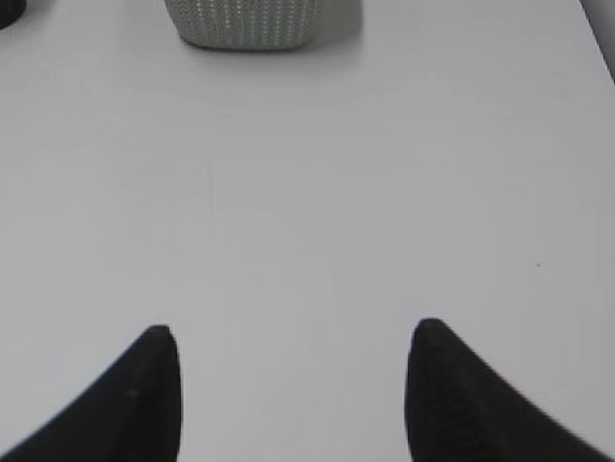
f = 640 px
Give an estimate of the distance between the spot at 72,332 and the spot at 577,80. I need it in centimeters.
Straight line: 43.2 centimeters.
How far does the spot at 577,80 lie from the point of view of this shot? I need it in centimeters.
The depth is 53.3 centimeters.
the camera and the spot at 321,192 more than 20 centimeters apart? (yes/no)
yes
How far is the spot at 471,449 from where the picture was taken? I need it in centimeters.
8.6 centimeters, roughly.
